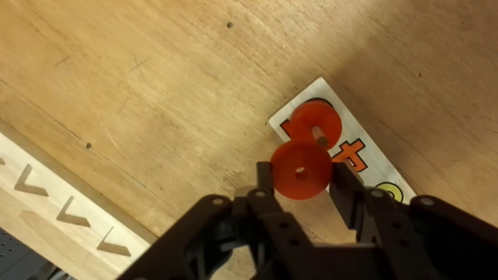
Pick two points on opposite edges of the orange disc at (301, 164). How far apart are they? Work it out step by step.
Actual size ≈ 3.5 cm
Edge pixels: (298, 140), (305, 198)
Apparent size = √((305 - 298)² + (198 - 140)²) = 58 px
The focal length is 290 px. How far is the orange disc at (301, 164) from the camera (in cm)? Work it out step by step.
Distance = focal length · actual size / apparent size = 290 · 3.5 / 58 = 17.5 cm
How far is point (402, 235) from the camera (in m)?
0.092
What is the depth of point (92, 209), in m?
0.271
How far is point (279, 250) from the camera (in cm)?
8.5
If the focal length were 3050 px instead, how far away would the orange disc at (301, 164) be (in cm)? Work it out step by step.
Distance = focal length · actual size / apparent size = 3050 · 3.5 / 58 = 184.1 cm
